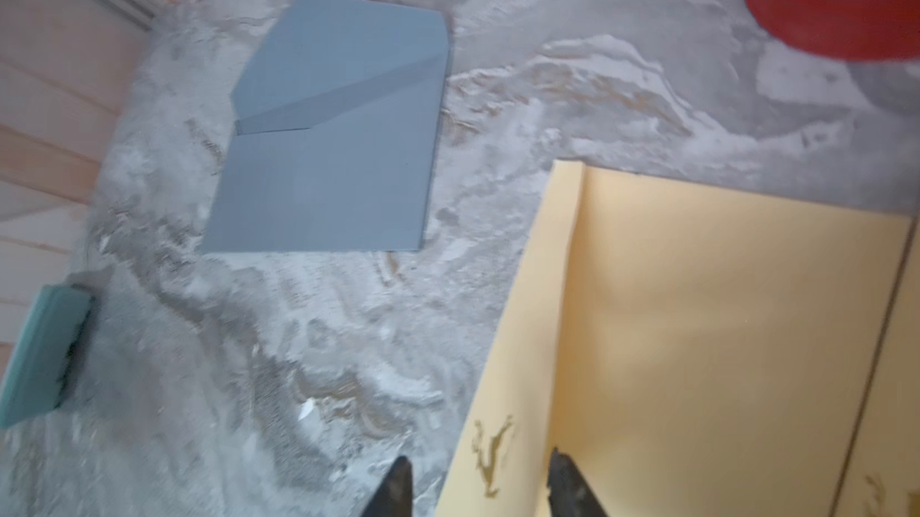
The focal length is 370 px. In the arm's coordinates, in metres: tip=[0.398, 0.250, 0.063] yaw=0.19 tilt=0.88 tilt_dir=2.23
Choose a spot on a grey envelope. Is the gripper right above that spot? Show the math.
Grey envelope: at (337, 95)
Spot straight below the gripper: (549, 452)
Gap right in the picture ~ -0.135 m
Gap up in the picture ~ 0.192 m
Picture right, in the arm's axes = (cos(yaw), sin(yaw)) = (cos(0.19), sin(0.19)) = (0.982, 0.189)
Picture up, in the arm's axes = (-sin(yaw), cos(yaw)) = (-0.189, 0.982)
Move = gap right * picture right + gap up * picture up = -0.135 * (0.982, 0.189) + 0.192 * (-0.189, 0.982) = (-0.169, 0.163) m
Goal = tip + move = (0.398, 0.250) + (-0.169, 0.163) = (0.229, 0.413) m
Length of the move = sqrt((-0.169)**2 + 0.163**2) = 0.235 m
Lined up (within 0.02 m)? 0.235 >= 0.02, so no
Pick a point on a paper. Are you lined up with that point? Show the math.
Paper: at (700, 363)
Spot straight below the gripper: (549, 452)
Gap right in the picture ~ 0.051 m
Gap up in the picture ~ 0.029 m
Picture right, in the arm's axes = (cos(yaw), sin(yaw)) = (cos(0.19), sin(0.19)) = (0.982, 0.189)
Picture up, in the arm's axes = (-sin(yaw), cos(yaw)) = (-0.189, 0.982)
Move = gap right * picture right + gap up * picture up = 0.051 * (0.982, 0.189) + 0.029 * (-0.189, 0.982) = (0.045, 0.038) m
Goal = tip + move = (0.398, 0.250) + (0.045, 0.038) = (0.443, 0.288) m
Length of the move = sqrt(0.045**2 + 0.038**2) = 0.059 m
Lined up (within 0.02 m)? 0.059 >= 0.02, so no
